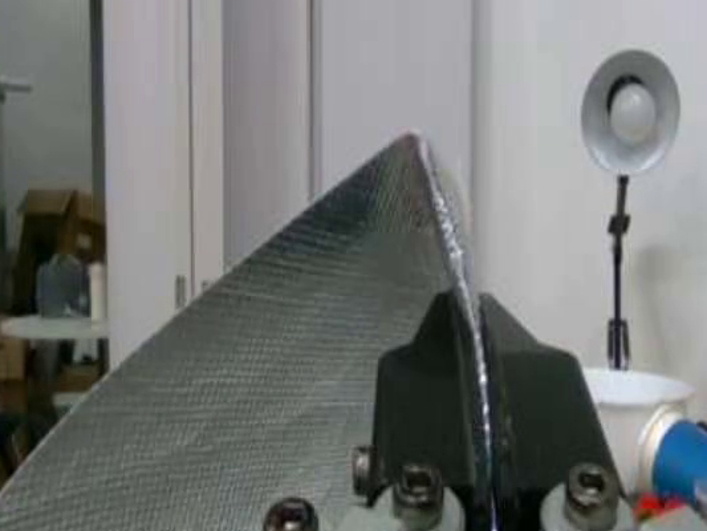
In camera coordinates, pixel <125, 8> has a depth of 5 ft.
Judging by eye, pixel <698, 151> is 3 ft from the camera.
Pixel <529, 173> is at a depth of 5 ft.
Checking pixel <409, 264> against pixel <529, 234>, the one with less depth is pixel <409, 264>.
The segment joining pixel <593, 248> and pixel <125, 8> has a length of 3 ft.
